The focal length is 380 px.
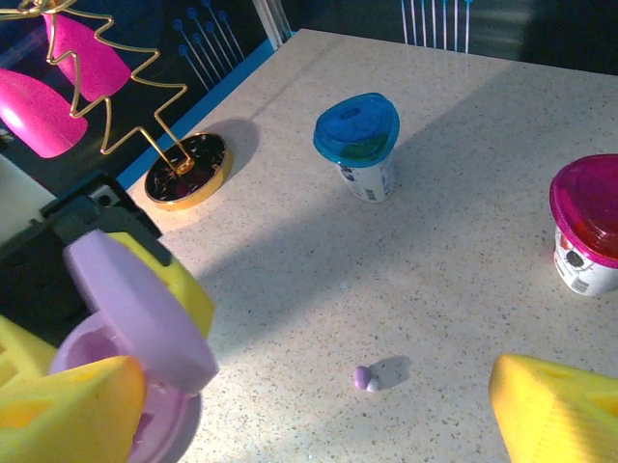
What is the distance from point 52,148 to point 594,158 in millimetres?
630

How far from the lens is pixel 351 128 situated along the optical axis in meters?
0.42

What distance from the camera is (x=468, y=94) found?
1.757 feet

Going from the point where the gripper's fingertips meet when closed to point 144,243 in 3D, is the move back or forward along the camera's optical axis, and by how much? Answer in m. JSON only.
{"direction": "forward", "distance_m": 0.055}

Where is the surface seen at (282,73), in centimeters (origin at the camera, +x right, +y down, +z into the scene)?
(-5.4, -31.1, 72.5)

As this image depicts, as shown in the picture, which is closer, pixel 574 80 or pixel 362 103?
pixel 362 103

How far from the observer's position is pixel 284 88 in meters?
0.69

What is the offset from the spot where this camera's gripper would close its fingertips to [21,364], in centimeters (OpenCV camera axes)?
(-9.9, 0.9, 3.4)

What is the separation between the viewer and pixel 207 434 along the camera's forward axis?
0.39m

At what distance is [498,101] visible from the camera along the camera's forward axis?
20.06 inches

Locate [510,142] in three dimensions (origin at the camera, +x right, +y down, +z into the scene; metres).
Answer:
(0.249, -0.116, 0.467)

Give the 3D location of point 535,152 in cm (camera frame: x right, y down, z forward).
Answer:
(26.9, -9.9, 44.7)

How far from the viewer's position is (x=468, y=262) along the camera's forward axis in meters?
0.40

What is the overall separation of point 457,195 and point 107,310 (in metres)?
0.43

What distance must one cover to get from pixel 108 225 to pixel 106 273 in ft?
0.23

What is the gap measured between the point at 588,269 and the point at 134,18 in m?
0.74

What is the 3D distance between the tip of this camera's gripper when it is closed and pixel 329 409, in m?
0.30

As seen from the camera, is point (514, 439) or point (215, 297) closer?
point (514, 439)

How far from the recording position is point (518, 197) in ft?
1.39

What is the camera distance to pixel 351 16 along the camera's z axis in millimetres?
687

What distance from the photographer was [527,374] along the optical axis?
7.8cm

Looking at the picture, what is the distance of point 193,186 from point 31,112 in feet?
0.74

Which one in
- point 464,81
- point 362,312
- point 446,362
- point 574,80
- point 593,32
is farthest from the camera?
point 464,81

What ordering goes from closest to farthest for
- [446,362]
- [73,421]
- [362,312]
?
[73,421] → [446,362] → [362,312]

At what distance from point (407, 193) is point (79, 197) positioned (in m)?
0.39

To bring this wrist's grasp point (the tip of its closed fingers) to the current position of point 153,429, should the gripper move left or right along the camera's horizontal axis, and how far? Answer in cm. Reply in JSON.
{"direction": "left", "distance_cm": 4.4}

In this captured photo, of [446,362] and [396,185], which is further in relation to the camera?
[396,185]
